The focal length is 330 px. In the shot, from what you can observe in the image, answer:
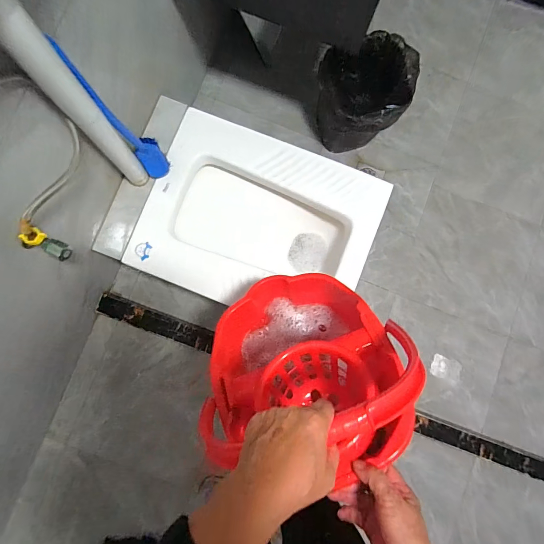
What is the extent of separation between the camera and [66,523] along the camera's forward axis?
99.7 cm

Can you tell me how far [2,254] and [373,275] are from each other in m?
0.989

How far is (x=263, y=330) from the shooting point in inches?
28.09

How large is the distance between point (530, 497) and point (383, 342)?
108.1cm

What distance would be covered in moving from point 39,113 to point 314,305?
0.610m

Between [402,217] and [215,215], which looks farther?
[402,217]

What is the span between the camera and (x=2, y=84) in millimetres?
486

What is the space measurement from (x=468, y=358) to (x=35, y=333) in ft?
4.156

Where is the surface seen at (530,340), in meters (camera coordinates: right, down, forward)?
(0.889, 0.236, 1.153)

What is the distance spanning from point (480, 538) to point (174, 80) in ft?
5.586

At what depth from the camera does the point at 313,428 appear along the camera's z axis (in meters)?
0.306

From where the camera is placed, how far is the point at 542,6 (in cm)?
122.0

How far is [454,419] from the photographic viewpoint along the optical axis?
1087mm

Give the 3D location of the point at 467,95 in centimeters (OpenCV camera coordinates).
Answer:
(70.3, -63.3, 120.2)

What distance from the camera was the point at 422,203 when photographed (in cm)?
117.8

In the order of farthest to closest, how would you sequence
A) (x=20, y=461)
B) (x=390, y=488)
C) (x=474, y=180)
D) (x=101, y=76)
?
(x=474, y=180), (x=20, y=461), (x=101, y=76), (x=390, y=488)

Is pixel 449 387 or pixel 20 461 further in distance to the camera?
pixel 449 387

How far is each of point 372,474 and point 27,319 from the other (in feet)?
2.478

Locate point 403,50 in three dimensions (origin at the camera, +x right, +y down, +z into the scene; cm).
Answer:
(36.3, -61.1, 92.2)

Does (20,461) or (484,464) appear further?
(484,464)

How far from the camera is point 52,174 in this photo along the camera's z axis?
635 mm

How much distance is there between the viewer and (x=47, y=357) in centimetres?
88.5

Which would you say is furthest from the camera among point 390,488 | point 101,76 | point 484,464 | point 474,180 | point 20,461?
point 474,180
